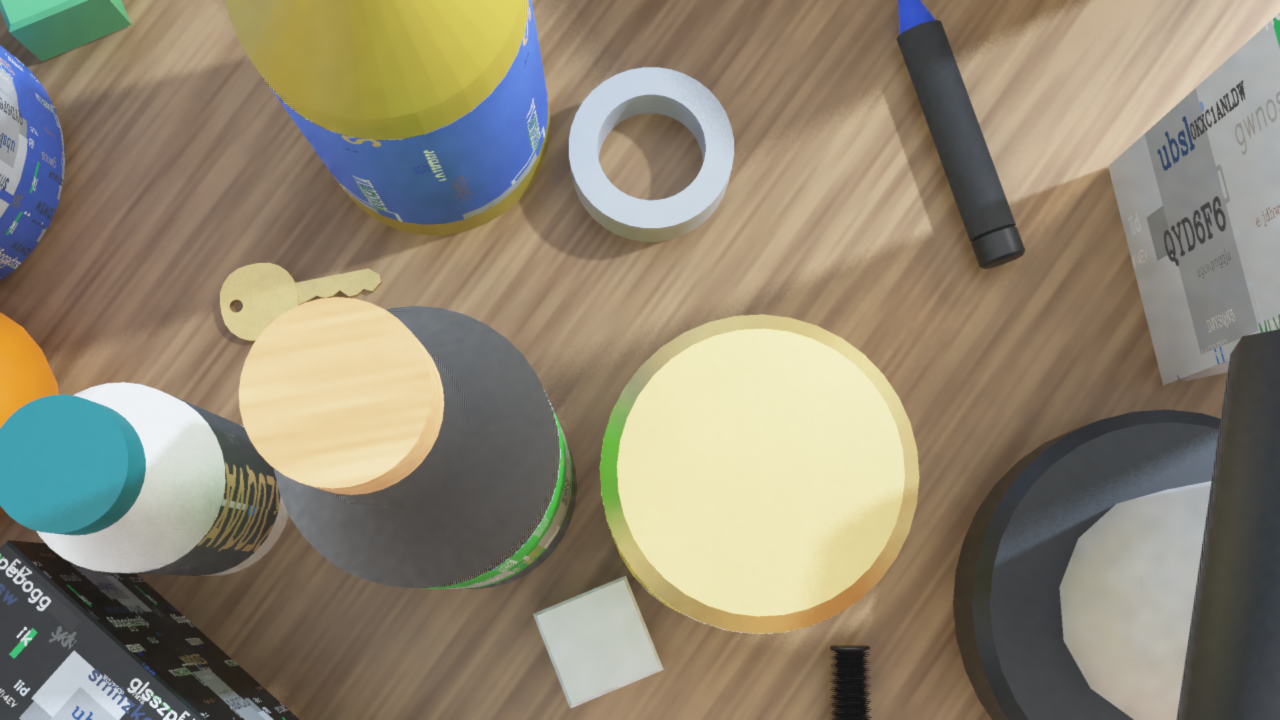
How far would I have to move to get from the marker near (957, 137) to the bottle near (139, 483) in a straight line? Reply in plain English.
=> The estimated distance from the bottle near (139, 483) to the marker near (957, 137) is 25.7cm.
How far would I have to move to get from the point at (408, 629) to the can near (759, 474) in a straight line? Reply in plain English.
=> The estimated distance from the can near (759, 474) to the point at (408, 629) is 15.0cm.
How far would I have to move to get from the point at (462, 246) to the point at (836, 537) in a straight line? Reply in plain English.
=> The estimated distance from the point at (836, 537) to the point at (462, 246) is 17.3cm.
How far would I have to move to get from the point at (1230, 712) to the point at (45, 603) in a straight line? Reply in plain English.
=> The estimated distance from the point at (45, 603) to the point at (1230, 712) is 27.3cm.
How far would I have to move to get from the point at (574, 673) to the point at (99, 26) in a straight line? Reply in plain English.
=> The estimated distance from the point at (99, 26) to the point at (574, 673) is 24.1cm.
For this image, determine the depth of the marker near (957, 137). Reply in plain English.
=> Seen from the camera, the marker near (957, 137) lies at a depth of 48.4cm.
